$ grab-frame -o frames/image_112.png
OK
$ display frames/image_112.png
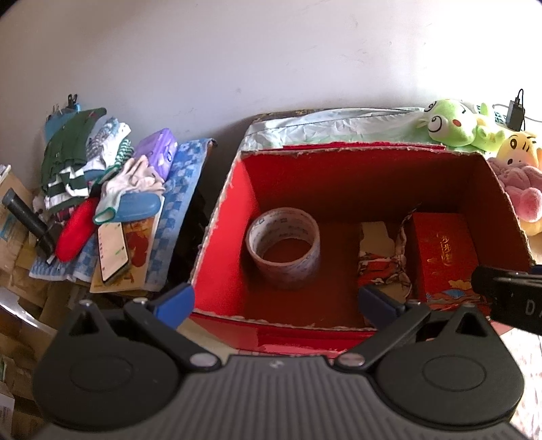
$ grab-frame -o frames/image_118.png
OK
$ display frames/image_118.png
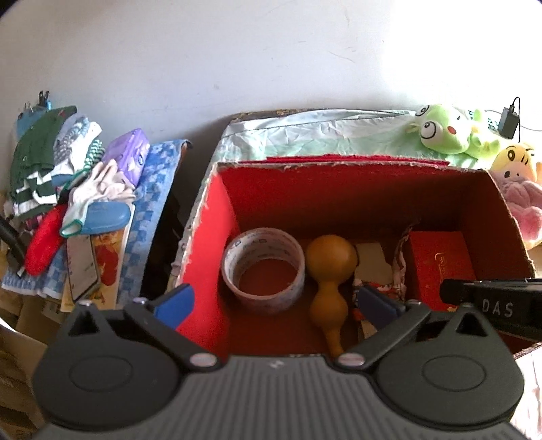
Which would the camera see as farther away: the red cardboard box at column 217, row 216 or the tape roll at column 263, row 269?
The tape roll
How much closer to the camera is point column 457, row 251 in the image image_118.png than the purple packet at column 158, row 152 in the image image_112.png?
26.2 centimetres
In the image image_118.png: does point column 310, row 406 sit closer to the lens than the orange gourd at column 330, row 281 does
Yes
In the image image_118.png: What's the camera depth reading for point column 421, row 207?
25.2 centimetres
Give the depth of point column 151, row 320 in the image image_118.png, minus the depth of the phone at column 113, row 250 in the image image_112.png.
-31.8 centimetres
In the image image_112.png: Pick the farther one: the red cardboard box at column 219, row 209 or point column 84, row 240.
Point column 84, row 240
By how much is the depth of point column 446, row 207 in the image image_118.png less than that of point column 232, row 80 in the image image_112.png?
29.6 centimetres
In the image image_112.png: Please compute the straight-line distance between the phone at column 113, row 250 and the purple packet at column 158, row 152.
23.9 centimetres
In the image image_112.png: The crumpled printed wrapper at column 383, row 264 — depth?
26.0 centimetres
